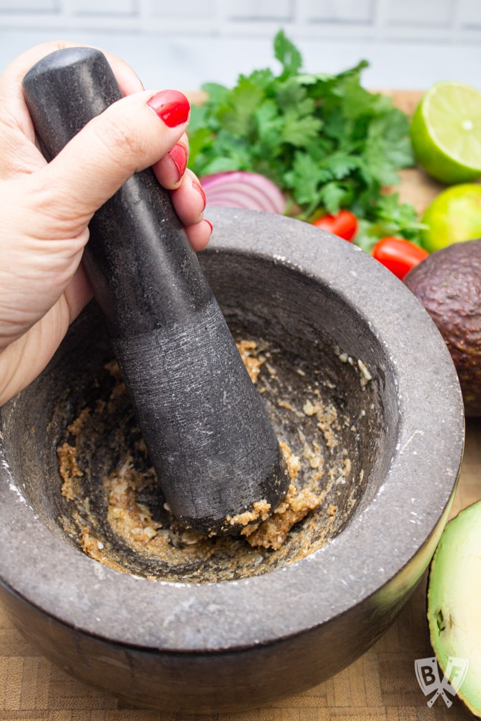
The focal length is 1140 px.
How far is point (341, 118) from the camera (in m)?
0.631
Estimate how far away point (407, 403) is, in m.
0.446
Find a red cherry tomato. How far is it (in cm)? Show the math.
Pixel: (398, 254)
Edge pixels: (372, 249), (423, 259)
Apparent size = sqrt((423 - 372)^2 + (259 - 249)^2) = 52 px
Physical size: about 2.8 cm
Depth = focal length * physical size / apparent size = 1140 * 2.8 / 52 = 61.4 cm
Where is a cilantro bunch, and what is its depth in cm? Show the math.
Pixel: (310, 143)
Edge pixels: (204, 89), (420, 225)
Apparent size = sqrt((420 - 204)^2 + (225 - 89)^2) = 255 px
Physical size: about 14.1 cm
Depth = focal length * physical size / apparent size = 1140 * 14.1 / 255 = 63.0 cm
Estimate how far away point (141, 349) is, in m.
0.450
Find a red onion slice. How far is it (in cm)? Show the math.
Pixel: (243, 191)
Edge pixels: (200, 182), (285, 200)
Apparent size = sqrt((285 - 200)^2 + (200 - 182)^2) = 87 px
Physical size: about 4.7 cm
Depth = focal length * physical size / apparent size = 1140 * 4.7 / 87 = 61.6 cm
